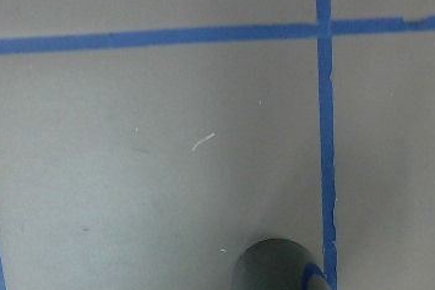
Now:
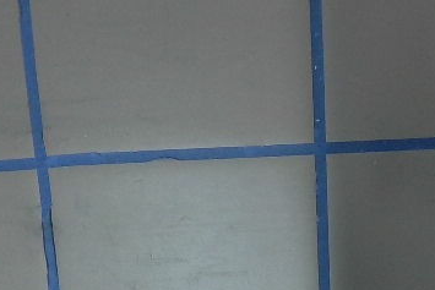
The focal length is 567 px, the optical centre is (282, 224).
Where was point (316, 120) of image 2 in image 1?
out of view
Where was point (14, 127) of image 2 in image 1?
out of view
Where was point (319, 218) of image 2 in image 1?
out of view
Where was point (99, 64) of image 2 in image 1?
out of view
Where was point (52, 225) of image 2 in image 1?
out of view
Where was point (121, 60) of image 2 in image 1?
out of view
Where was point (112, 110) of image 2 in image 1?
out of view
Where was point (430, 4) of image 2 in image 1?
out of view
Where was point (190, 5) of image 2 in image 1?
out of view
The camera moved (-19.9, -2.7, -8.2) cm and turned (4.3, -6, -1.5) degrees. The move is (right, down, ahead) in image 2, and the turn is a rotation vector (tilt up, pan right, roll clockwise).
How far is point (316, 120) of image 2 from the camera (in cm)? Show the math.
Match in image 1: out of view, so can't triangulate
Depth by eye ≈ 47.5 cm
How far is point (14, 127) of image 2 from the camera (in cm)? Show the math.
Match in image 1: out of view, so can't triangulate
Depth by eye ≈ 48.5 cm
